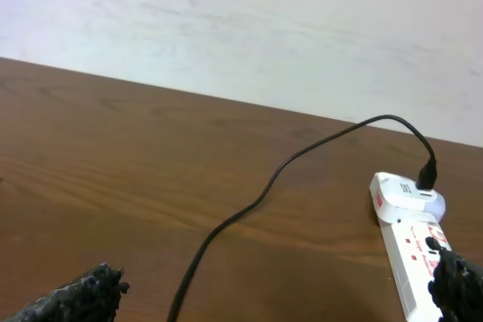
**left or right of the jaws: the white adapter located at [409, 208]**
right

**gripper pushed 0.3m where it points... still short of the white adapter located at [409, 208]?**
no

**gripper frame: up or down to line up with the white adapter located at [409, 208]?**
down

